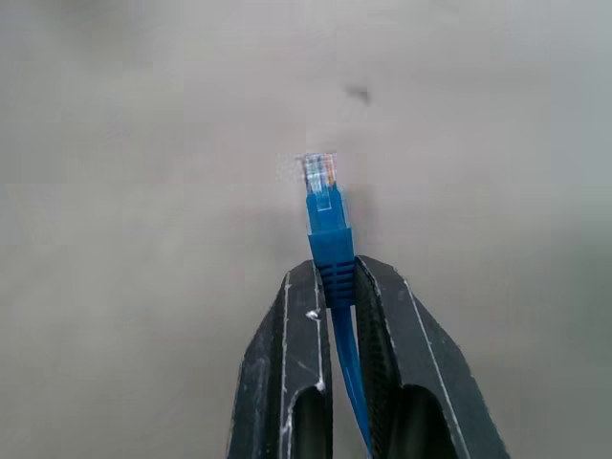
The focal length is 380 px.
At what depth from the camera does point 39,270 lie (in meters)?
0.118

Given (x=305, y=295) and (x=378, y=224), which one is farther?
(x=378, y=224)

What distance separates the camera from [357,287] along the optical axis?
3.52 inches

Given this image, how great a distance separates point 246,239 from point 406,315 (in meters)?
0.066

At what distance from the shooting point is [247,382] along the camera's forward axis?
2.48 inches

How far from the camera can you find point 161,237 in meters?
0.123

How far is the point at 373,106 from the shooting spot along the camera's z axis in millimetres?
137

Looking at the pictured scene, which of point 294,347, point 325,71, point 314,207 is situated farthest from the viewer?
point 325,71

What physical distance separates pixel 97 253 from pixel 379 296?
93 millimetres

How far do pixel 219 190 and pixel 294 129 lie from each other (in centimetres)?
3.4

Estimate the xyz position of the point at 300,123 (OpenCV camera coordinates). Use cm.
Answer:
(0.0, -3.8, 13.4)

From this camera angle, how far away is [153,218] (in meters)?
0.125

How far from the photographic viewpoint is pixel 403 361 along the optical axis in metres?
0.063

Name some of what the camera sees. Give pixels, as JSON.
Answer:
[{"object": "blue cable", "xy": [329, 239]}]

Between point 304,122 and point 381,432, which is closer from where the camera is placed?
point 381,432

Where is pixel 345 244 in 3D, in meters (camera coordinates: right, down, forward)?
(0.011, 0.004, 0.093)

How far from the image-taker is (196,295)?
117 mm

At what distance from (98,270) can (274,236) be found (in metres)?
0.057
